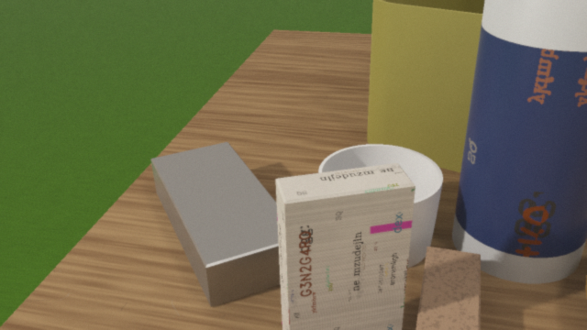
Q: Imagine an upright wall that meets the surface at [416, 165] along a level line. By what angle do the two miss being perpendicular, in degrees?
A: 88 deg.
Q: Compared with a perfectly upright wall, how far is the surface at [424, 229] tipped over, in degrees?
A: 4 deg.
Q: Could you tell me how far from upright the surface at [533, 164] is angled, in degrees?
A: 0 deg.
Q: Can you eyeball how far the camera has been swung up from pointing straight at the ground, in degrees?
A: 61 deg.
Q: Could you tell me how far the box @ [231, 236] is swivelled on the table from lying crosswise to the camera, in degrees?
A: 65 deg.
